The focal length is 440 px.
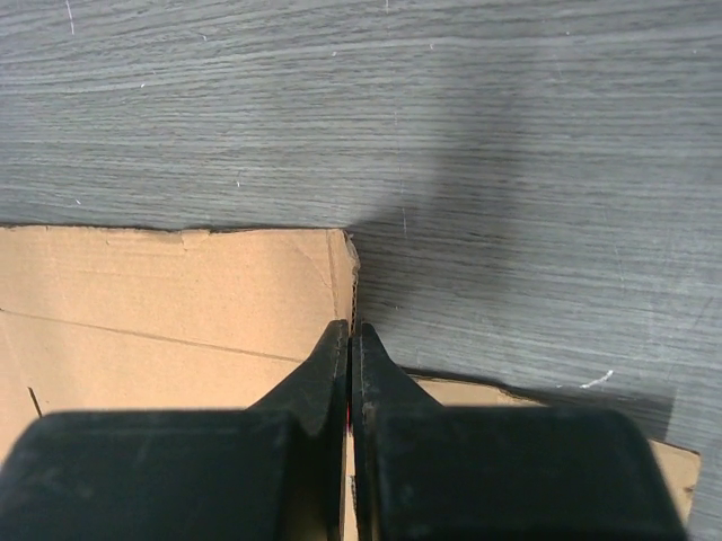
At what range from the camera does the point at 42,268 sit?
0.845ft

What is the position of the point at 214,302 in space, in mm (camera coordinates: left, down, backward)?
(67, 13, -213)

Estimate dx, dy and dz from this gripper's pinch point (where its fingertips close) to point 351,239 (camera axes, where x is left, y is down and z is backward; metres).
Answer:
(-0.001, -0.032, -0.022)

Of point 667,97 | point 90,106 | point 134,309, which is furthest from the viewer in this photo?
point 134,309

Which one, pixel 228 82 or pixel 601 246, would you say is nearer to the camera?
pixel 601 246

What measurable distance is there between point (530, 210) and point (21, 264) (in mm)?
285

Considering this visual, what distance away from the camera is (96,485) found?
0.03m

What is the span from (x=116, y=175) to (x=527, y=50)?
18.5 centimetres

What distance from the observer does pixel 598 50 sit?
12.1 cm

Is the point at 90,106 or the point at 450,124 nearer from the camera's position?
the point at 450,124

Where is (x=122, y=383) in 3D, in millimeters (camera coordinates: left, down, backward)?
(143, 66, -270)

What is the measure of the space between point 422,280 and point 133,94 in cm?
14.7

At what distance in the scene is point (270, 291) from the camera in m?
0.20

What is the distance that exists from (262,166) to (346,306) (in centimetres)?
6.6

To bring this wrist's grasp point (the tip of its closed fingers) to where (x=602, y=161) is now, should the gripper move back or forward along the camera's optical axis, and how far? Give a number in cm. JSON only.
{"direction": "back", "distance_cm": 2.0}

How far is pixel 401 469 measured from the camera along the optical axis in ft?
0.10

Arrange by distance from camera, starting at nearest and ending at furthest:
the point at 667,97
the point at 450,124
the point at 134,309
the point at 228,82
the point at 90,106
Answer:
the point at 667,97, the point at 450,124, the point at 228,82, the point at 90,106, the point at 134,309

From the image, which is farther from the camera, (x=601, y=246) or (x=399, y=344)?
(x=399, y=344)

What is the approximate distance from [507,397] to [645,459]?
0.14 metres

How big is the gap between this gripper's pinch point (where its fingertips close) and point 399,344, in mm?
37

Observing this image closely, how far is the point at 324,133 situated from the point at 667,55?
0.343 feet

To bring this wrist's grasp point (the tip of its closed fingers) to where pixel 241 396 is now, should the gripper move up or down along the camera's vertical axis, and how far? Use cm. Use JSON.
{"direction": "down", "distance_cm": 4.4}

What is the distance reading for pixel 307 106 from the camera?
16.1 cm

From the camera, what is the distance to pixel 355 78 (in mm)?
150

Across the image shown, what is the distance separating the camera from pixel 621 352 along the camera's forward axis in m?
0.15

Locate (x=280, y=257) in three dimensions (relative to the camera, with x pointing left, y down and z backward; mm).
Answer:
(32, -8, -188)

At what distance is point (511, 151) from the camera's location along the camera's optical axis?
0.455 feet
